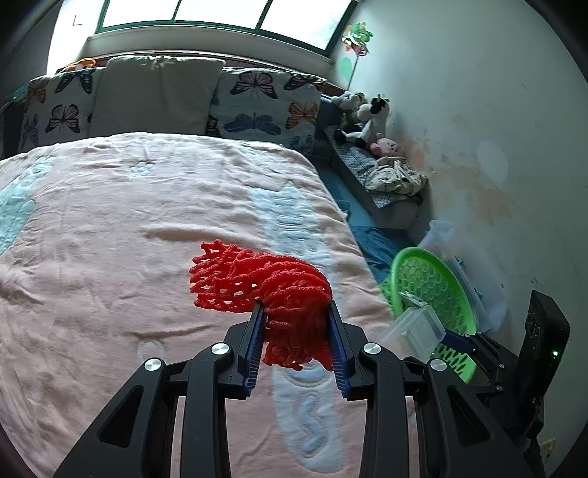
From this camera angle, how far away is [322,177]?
44.29 inches

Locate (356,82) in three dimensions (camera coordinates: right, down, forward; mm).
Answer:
(438, -1166, 1209)

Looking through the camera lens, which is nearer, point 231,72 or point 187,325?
point 187,325

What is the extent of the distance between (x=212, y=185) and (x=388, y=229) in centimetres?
89.8

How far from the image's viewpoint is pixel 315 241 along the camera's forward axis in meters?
0.315

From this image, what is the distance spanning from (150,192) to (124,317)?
0.584 feet

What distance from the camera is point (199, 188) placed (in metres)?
0.298

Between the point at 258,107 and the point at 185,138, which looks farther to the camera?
the point at 258,107

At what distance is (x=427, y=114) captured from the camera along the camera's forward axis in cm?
86.3

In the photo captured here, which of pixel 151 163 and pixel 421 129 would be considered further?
pixel 421 129

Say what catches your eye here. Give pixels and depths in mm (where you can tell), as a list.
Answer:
- red foam fruit net (279, 294)
- pink blanket (110, 228): 202 mm

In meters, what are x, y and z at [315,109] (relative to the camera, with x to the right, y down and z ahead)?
(0.115, -0.744, 1.024)

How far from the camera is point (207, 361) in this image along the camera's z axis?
0.066 metres

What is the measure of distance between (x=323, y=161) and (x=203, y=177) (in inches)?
42.18

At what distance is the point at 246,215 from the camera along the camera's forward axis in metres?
0.296

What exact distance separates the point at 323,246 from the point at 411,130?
1.091 metres

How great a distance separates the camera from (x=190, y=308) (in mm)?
192

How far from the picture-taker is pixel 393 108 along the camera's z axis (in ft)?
3.420
